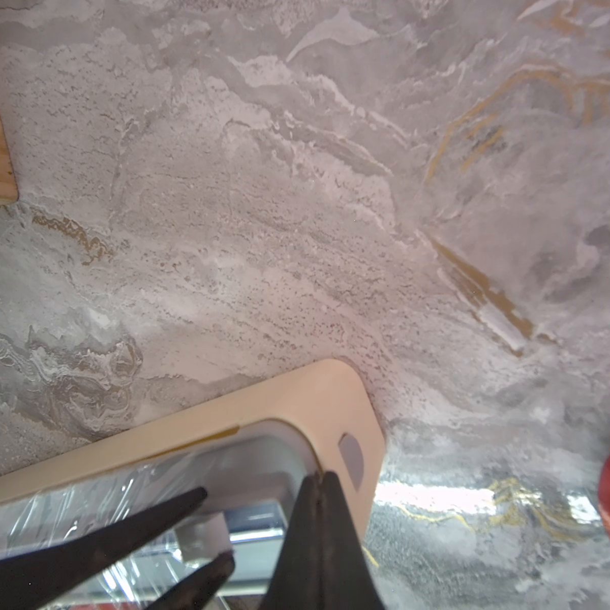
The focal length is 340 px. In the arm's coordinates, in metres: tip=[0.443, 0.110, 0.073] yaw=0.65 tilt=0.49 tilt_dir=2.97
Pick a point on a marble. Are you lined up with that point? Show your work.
Marble: pixel (483, 197)
Going straight down, the gripper lands at: (343, 447)
Offset right in the image ≈ 0.044 m
Offset up in the image ≈ 0.082 m
Image right, in the arm's axes = (cos(yaw), sin(yaw)) = (cos(0.65), sin(0.65)) = (0.796, 0.605)
Image up, in the arm's axes = (-sin(yaw), cos(yaw)) = (-0.605, 0.796)
Move = offset right × image right + offset up × image up = 0.044 × (0.796, 0.605) + 0.082 × (-0.605, 0.796) = (-0.015, 0.092) m
Goal = tip + move = (0.443, 0.110) + (-0.015, 0.092) = (0.428, 0.202) m
Distance to move = √((-0.015)² + 0.092²) = 0.093 m
Lined up (within 0.02 m)? 0.093 ≥ 0.02, so no
